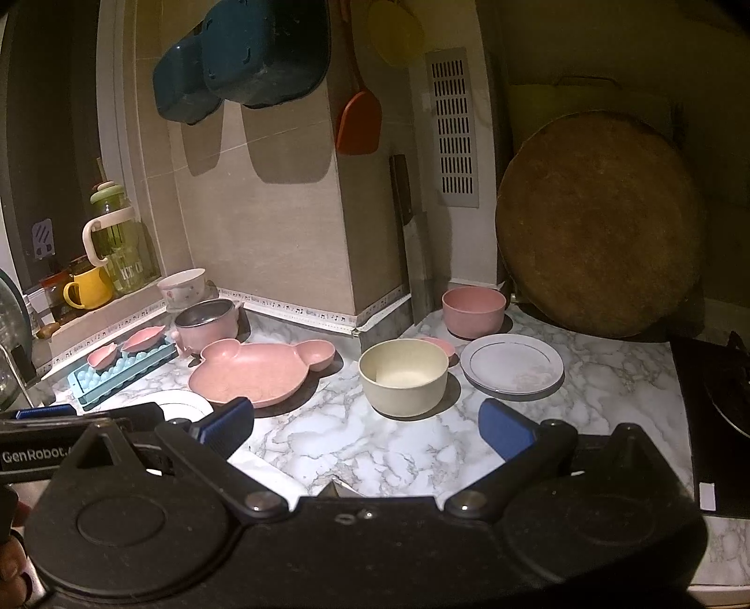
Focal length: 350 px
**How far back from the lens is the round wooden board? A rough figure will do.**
Approximately 44 cm.

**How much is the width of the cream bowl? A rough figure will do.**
11 cm wide.

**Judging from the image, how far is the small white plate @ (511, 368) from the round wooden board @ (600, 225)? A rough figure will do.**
Roughly 27 cm.

